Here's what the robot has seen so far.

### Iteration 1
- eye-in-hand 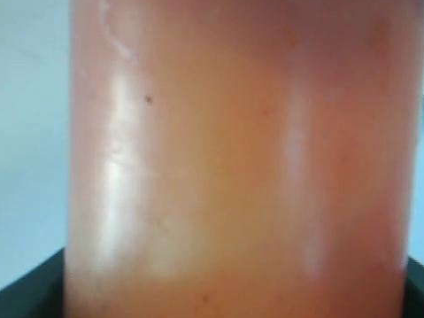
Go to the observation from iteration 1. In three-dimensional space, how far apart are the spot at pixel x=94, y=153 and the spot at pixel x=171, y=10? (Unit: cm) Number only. 2.8

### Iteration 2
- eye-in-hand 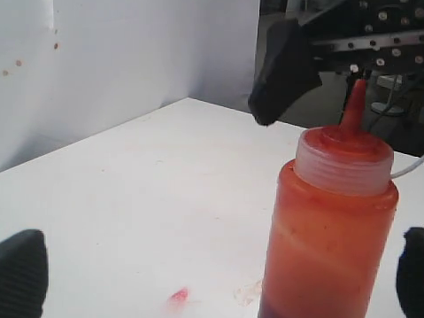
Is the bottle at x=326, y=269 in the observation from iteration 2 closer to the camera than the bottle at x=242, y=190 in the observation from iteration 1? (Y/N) N
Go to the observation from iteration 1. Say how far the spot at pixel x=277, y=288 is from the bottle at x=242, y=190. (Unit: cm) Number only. 1.8

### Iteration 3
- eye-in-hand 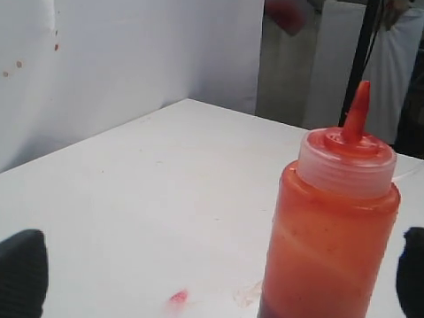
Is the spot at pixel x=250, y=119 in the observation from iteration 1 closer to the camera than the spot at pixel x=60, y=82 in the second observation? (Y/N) Y
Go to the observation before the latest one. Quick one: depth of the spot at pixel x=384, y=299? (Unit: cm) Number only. 39.0
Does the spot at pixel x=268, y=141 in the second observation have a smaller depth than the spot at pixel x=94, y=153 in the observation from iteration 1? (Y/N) N
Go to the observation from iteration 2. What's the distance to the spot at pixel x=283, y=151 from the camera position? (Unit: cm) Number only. 67.6
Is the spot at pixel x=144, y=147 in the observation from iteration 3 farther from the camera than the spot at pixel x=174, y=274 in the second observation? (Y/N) Y
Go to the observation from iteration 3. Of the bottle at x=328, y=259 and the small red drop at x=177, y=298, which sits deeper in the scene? small red drop
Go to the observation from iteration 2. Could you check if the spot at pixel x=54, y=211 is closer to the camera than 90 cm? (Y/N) Y
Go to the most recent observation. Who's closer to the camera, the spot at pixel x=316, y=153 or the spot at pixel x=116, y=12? spot at pixel x=316, y=153
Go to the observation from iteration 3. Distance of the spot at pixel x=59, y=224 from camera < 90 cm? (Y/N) Y
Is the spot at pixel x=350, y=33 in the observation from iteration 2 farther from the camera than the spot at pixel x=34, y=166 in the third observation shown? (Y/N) N
